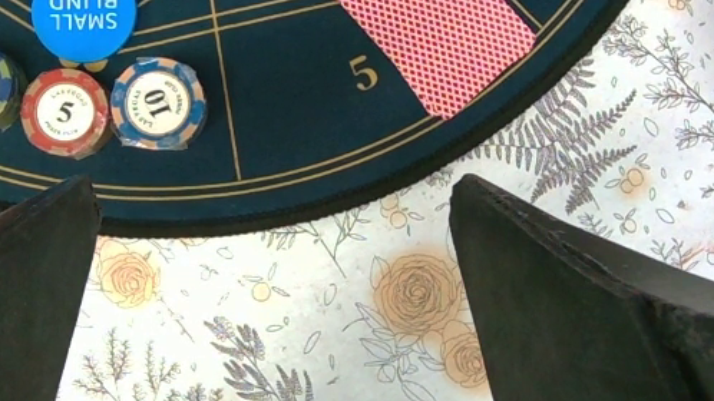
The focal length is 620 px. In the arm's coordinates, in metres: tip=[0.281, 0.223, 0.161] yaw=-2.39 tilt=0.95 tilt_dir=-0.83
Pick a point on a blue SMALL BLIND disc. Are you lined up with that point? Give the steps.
Blue SMALL BLIND disc: at (85, 9)
Where the gripper would land if it went straight down: (270, 174)
Offset right in the image ~ -0.089 m
Offset up in the image ~ 0.079 m
Image right, in the arm's axes = (cos(yaw), sin(yaw)) = (cos(-2.39), sin(-2.39)) = (-0.731, -0.683)
Image up, in the arm's axes = (-sin(yaw), cos(yaw)) = (0.683, -0.731)
Move = offset right * image right + offset up * image up = -0.089 * (-0.731, -0.683) + 0.079 * (0.683, -0.731) = (0.119, 0.003) m
Target = tip + move = (0.281, 0.223) + (0.119, 0.003) = (0.400, 0.226) m
Length of the move = sqrt(0.119**2 + 0.003**2) = 0.119 m
Lined up (within 0.02 m)? 0.119 >= 0.02, so no
